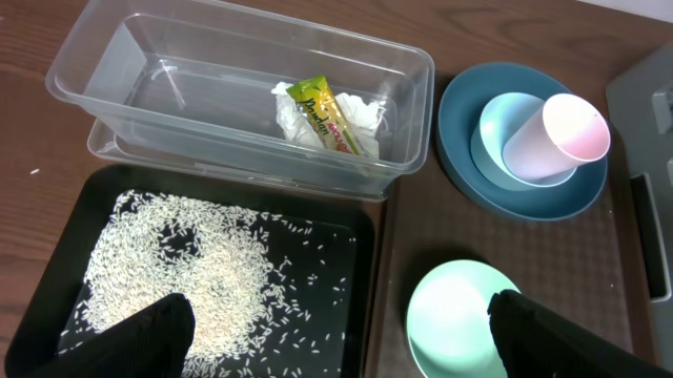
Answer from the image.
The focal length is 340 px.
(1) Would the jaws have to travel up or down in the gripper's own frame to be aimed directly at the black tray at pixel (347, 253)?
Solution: In the gripper's frame, the vertical direction toward the black tray at pixel (347, 253) is down.
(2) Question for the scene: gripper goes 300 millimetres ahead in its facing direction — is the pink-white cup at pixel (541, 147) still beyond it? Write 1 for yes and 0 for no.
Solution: 0
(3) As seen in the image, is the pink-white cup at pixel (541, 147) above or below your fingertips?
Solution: In the image, the pink-white cup at pixel (541, 147) is above the fingertips.
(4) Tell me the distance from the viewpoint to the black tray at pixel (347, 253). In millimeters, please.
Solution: Close to 353 millimetres.
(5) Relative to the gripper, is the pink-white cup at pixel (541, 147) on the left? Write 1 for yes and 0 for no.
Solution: 0
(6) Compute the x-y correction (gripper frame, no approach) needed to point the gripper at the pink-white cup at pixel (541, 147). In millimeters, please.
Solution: Go 199 millimetres to the right and 38 millimetres down.
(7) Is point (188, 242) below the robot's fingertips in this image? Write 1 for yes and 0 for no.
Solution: 0.
